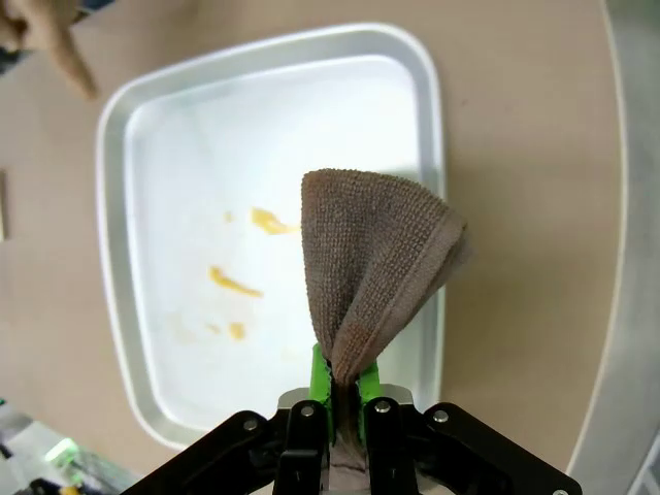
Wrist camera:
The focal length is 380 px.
distance from the spot at pixel (142, 58) to the tray at pixel (117, 197), in inches? 5.5 inches
Which sits further from the lens, the cloth at pixel (376, 259) or the tray at pixel (117, 197)? The tray
What's the camera's distance to the spot at pixel (616, 123), in inches? 7.1 inches
